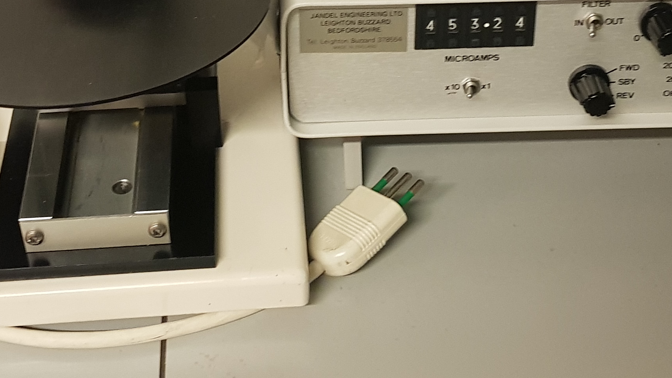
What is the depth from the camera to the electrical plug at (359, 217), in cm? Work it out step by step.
Edge pixels: (309, 280), (414, 176)
Real size across the line of sight ~ 8.1 cm
Apparent size = sqrt((414 - 309)**2 + (280 - 176)**2) = 148 px
Focal length ~ 1190 px
Depth = focal length * real size / apparent size = 1190 * 8.1 / 148 = 65.1 cm
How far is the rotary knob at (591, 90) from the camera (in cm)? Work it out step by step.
Edge pixels: (593, 64), (593, 117)
Real size across the line of sight ~ 3.0 cm
Apparent size = 117 - 64 = 53 px
Depth = focal length * real size / apparent size = 1190 * 3.0 / 53 = 67.4 cm
